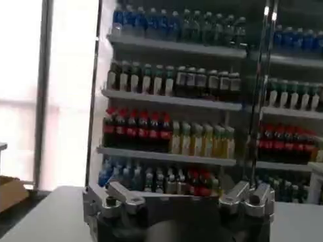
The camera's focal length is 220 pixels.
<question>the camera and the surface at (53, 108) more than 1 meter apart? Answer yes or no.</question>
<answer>yes</answer>
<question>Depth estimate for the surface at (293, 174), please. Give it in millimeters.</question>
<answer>I'd say 1574 millimeters.</answer>
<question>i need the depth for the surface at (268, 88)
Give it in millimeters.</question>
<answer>Around 1442 millimeters.</answer>
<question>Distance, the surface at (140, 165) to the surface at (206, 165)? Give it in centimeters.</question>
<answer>They're about 46.2 centimeters apart.</answer>
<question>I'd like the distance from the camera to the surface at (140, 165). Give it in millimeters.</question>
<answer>Depth: 1523 millimeters.</answer>
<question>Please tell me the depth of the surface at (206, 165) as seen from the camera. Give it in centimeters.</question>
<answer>Roughly 153.9 centimeters.</answer>
